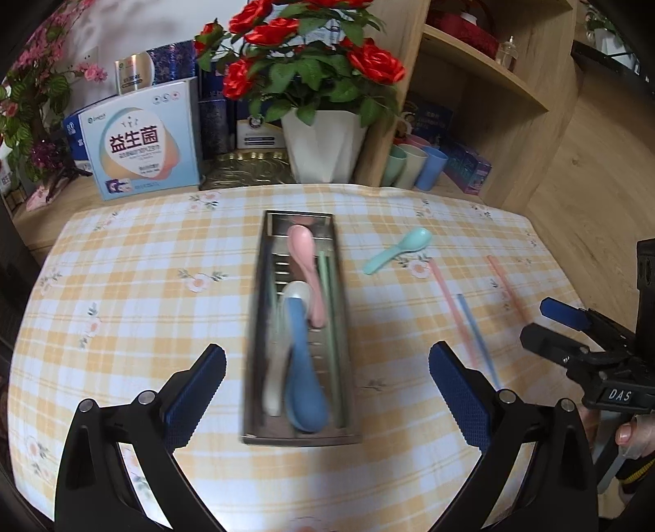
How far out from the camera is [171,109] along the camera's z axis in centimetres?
32.7

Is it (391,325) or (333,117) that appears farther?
(333,117)

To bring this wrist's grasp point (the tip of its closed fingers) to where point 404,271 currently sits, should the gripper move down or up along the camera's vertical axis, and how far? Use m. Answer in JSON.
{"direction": "up", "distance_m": 0.035}

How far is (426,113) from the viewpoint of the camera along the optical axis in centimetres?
60.1

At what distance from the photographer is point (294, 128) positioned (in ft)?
1.241

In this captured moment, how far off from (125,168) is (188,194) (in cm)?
19.0

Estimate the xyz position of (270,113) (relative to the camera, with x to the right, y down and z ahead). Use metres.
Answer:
(-0.085, -0.241, 0.323)

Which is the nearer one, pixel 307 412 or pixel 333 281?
pixel 307 412

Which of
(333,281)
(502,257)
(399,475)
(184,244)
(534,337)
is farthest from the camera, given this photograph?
(502,257)

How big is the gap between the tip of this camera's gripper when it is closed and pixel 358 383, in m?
0.139

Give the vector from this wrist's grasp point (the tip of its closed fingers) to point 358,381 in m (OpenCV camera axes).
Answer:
(0.034, 0.077, 0.110)

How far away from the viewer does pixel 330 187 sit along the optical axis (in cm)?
45.4

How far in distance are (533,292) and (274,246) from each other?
1.619 ft

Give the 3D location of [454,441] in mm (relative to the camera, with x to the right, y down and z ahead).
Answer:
(139, 184, 201)

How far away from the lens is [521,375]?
0.259 m

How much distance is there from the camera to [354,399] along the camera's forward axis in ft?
0.643

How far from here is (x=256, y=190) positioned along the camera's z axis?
43.1cm

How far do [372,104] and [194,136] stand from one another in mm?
340

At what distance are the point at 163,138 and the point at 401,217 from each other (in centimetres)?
49.0

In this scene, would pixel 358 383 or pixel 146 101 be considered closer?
pixel 358 383

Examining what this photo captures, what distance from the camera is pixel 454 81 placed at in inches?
22.22

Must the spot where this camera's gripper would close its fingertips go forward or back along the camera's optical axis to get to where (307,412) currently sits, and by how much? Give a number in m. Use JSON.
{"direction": "forward", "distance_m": 0.067}

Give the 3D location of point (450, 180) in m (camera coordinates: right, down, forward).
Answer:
(0.385, -0.283, 0.677)

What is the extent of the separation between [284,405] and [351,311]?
13.6cm

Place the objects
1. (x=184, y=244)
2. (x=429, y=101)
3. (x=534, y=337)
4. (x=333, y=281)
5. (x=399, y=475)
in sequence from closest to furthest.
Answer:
(x=534, y=337)
(x=399, y=475)
(x=333, y=281)
(x=184, y=244)
(x=429, y=101)

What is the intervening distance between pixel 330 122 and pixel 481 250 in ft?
1.193

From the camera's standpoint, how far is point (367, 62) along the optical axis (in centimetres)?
22.8
